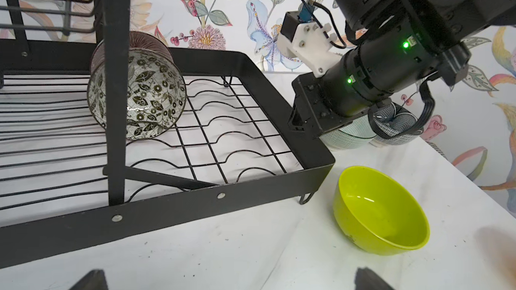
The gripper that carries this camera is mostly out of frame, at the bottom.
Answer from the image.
tool tip to the patterned bowl @ 157,87 along axis:
0.29 m
the patterned bowl @ 157,87 left/right of gripper:
Left
sideways move to the lime green bowl @ 378,213:
Right by 0.21 m
